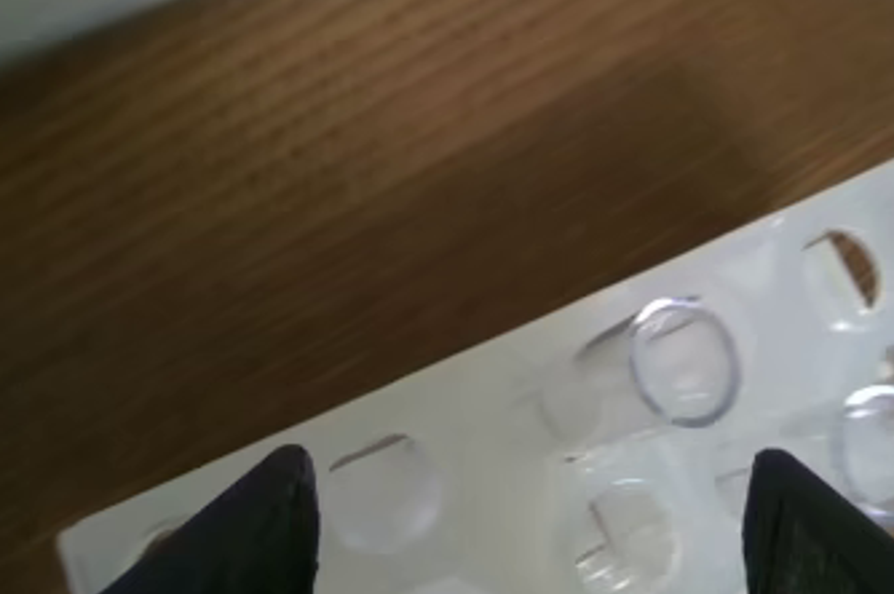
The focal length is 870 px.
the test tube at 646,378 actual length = 35 mm.
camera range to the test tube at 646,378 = 148 mm.
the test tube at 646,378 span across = 19 mm.
